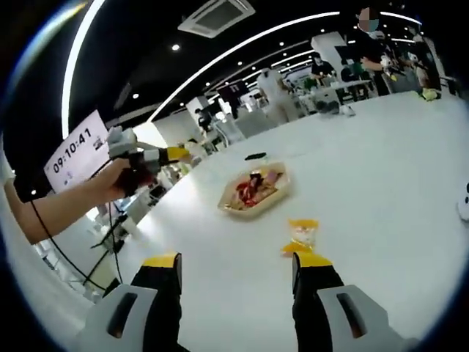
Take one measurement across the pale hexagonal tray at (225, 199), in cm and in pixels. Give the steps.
Real size ≈ 20.3 cm
Edges: (223, 211), (286, 170)
Size in the image = sqrt((286 - 223)^2 + (211 - 170)^2) = 75 px
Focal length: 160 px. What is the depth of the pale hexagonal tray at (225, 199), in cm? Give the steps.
Distance from the camera = focal length * real size / size in the image = 160 * 20.3 / 75 = 43.3 cm
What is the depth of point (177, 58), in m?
2.548
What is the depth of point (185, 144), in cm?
359.3
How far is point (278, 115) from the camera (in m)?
2.177
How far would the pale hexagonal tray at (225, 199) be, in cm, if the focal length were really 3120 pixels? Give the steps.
Distance from the camera = focal length * real size / size in the image = 3120 * 20.3 / 75 = 844.5 cm
